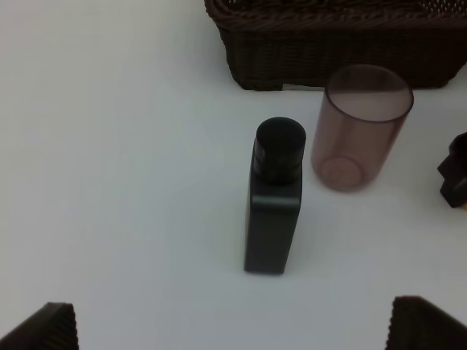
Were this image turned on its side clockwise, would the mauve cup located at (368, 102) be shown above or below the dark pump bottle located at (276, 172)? below
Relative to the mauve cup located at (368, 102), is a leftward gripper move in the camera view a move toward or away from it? away from
